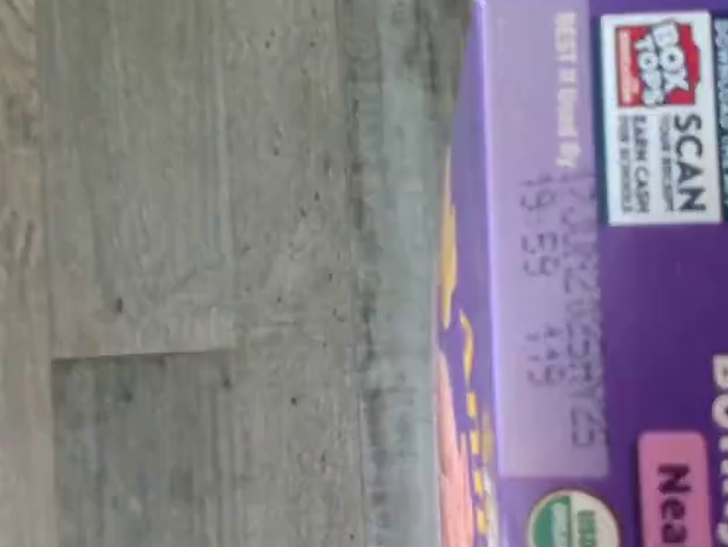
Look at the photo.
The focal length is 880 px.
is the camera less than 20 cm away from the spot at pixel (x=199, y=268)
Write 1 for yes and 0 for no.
0
